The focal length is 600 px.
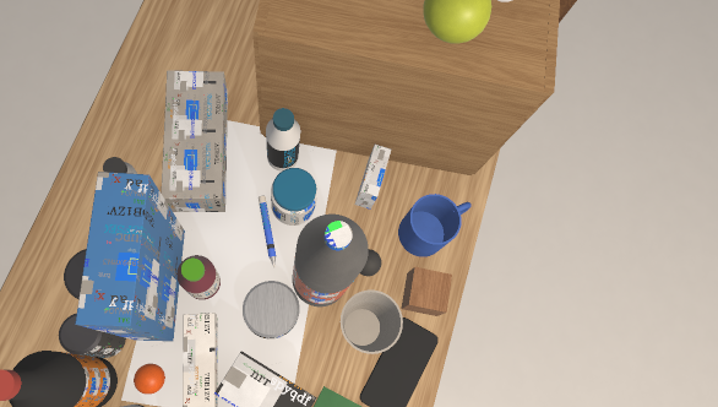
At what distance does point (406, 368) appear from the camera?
923 mm

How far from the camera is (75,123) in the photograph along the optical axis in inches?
68.84

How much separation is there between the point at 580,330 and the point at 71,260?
1.447 metres

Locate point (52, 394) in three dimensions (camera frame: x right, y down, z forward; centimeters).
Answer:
(-34.0, 21.1, 66.2)

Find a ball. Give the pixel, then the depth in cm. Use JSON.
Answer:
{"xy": [148, 379], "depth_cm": 84.0}

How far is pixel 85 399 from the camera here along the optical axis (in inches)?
29.22

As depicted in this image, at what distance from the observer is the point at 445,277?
0.919 meters

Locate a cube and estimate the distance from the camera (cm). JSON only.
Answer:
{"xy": [427, 292], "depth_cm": 90.9}

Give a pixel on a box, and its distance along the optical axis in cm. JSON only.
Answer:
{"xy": [131, 260], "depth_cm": 65.5}

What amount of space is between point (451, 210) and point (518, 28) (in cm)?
29.4

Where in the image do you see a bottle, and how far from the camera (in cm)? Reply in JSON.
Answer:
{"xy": [328, 259], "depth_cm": 68.5}

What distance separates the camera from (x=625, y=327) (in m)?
1.790

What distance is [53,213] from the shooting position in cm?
92.8

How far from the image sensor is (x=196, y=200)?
0.896m

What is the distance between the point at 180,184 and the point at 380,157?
0.305 m

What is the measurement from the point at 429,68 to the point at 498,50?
9.2 cm

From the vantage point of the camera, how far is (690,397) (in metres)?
1.756

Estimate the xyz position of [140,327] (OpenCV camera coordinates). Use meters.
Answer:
(-0.249, 0.142, 0.682)
